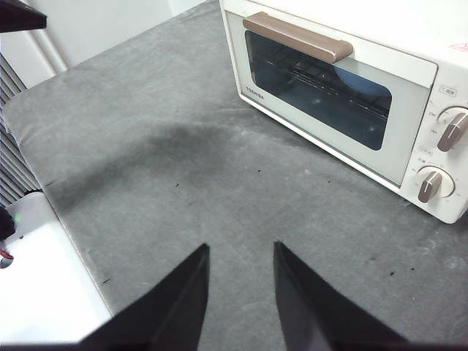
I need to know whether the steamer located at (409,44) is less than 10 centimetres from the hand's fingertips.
no

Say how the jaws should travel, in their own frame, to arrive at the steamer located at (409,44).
right 13.9 centimetres / up 7.3 centimetres / forward 18.9 centimetres

